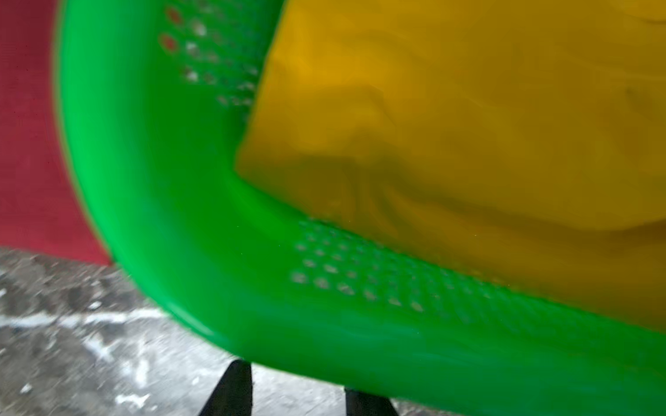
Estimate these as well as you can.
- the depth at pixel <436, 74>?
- Approx. 14.2 centimeters
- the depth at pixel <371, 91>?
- Approx. 13.8 centimeters
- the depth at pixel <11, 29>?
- Approx. 12.8 centimeters
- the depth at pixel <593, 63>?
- Approx. 15.0 centimeters
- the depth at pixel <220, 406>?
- Approx. 7.0 centimeters
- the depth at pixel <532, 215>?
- Approx. 15.8 centimeters
